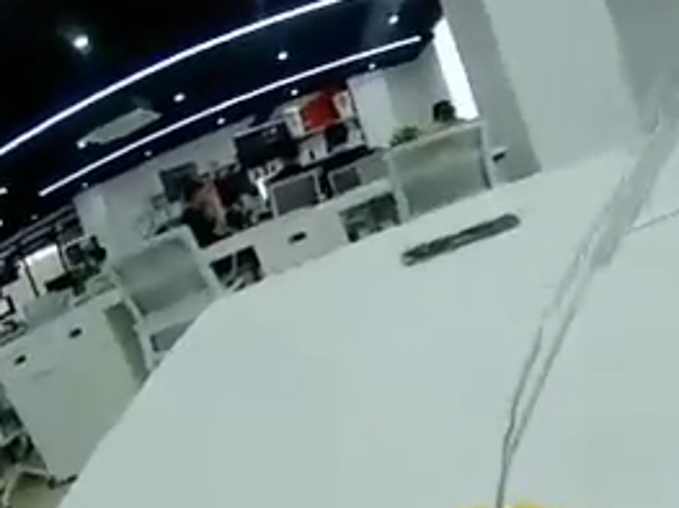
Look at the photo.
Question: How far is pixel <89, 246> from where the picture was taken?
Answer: 5.48 metres

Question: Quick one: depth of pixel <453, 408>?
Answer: 0.29 metres

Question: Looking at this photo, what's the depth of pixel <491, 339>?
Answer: 0.36 metres

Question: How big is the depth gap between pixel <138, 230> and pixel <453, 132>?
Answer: 3.37 metres

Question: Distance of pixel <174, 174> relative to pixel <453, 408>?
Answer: 5.32 metres

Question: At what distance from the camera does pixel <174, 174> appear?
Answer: 5.24 metres

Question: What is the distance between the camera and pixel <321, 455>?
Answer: 0.30 metres

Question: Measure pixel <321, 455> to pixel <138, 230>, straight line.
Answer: 5.63 metres

